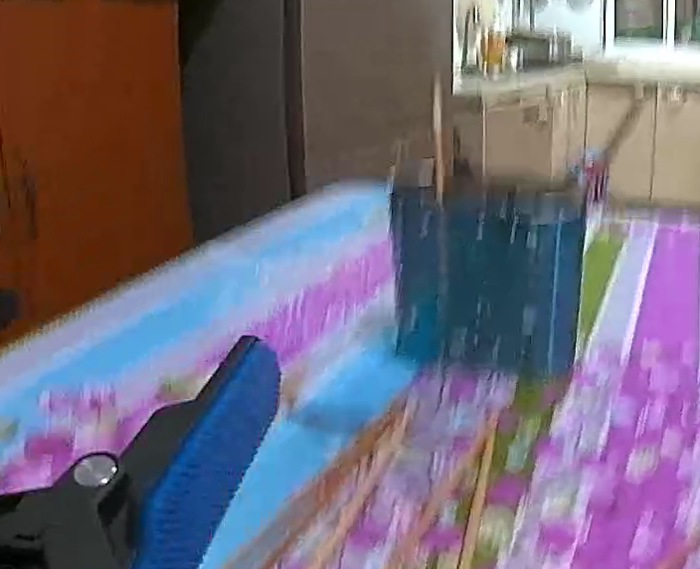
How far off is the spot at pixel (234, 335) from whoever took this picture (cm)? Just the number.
55.7
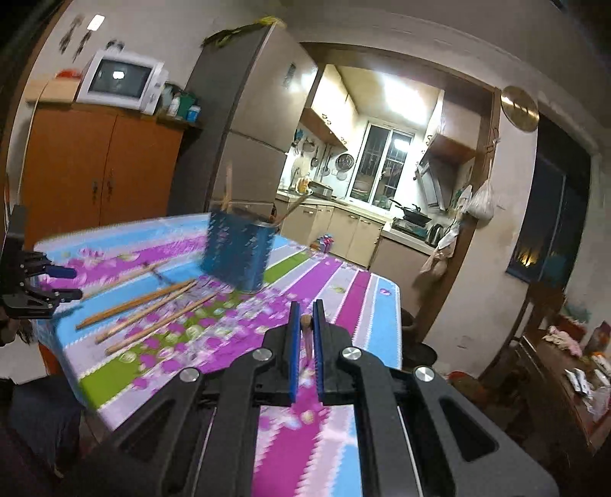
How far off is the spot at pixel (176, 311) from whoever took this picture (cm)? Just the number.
32.1
